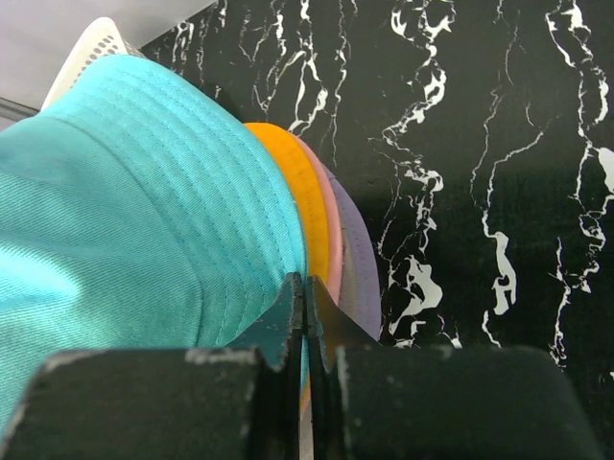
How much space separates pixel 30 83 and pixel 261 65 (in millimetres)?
564

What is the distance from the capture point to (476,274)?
0.245 m

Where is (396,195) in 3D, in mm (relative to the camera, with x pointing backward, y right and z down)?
(-287, 66, -29)

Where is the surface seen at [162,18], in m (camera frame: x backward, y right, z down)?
(-0.511, -0.204, -0.296)

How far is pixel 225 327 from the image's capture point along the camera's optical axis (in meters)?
0.143

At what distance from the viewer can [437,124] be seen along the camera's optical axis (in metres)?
0.277

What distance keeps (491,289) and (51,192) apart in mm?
237

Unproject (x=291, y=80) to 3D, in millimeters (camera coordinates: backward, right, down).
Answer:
(-373, -20, -153)

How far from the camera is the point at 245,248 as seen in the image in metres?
0.152

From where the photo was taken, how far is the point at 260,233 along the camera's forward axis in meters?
0.153

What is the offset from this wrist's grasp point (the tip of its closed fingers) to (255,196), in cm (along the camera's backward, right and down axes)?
(-0.5, -2.1, -3.5)

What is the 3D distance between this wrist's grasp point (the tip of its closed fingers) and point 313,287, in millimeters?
24

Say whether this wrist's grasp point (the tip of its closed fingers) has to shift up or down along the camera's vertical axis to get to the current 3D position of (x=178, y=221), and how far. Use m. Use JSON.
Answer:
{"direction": "up", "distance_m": 0.024}

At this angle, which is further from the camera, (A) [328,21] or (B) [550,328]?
(A) [328,21]

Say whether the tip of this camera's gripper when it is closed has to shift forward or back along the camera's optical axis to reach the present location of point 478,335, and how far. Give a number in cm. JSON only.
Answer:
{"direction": "forward", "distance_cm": 9.0}

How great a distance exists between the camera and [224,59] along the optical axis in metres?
0.443

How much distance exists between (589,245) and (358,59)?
23.0 centimetres

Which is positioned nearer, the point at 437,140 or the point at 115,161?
the point at 115,161

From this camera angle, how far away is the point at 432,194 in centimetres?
27.1

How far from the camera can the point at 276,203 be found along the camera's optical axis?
0.504ft

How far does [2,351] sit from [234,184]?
0.092 m

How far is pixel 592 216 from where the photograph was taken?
0.702ft

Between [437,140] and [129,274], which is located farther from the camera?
[437,140]

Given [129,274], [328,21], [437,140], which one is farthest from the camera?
[328,21]

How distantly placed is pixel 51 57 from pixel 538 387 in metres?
0.790

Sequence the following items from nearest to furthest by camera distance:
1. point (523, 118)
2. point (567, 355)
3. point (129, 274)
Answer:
point (129, 274)
point (567, 355)
point (523, 118)

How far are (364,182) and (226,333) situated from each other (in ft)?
0.643
